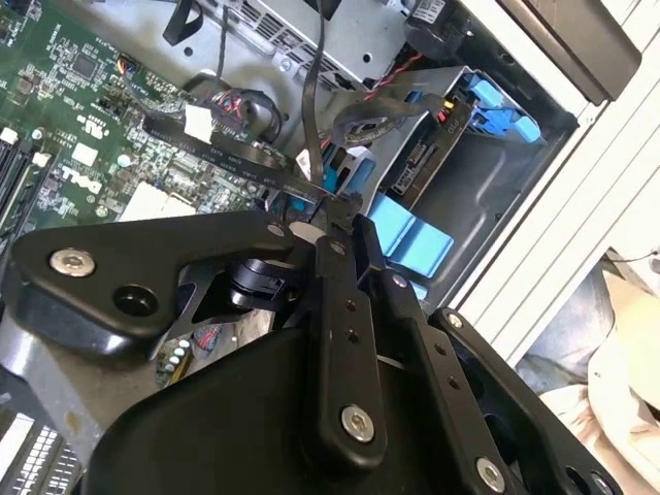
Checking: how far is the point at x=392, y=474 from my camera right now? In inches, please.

2.6 inches

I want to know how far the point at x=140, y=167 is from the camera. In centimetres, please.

29.3 centimetres

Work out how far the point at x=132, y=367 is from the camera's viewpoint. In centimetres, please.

6.6 centimetres

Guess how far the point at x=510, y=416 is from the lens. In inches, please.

3.7 inches

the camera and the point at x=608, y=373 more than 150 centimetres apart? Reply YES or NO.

NO

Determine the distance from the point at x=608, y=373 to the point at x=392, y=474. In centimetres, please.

87.3 centimetres

